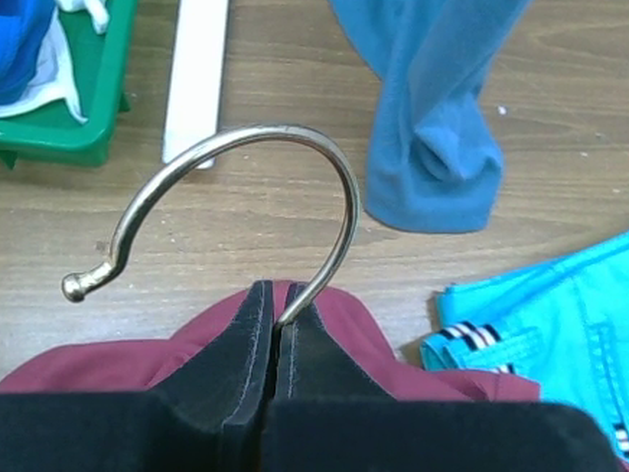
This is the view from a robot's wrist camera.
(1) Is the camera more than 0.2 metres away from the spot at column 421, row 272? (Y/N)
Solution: Y.
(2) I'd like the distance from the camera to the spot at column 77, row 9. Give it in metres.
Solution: 0.360 metres from the camera.
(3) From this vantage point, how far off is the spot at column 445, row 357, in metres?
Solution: Roughly 0.305 metres.
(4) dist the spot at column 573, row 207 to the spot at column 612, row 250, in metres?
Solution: My estimate is 0.048 metres.
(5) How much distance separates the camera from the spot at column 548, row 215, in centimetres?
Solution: 37.9 centimetres, roughly.
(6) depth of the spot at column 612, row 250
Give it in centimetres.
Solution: The camera is 34.6 centimetres from the spot at column 612, row 250.
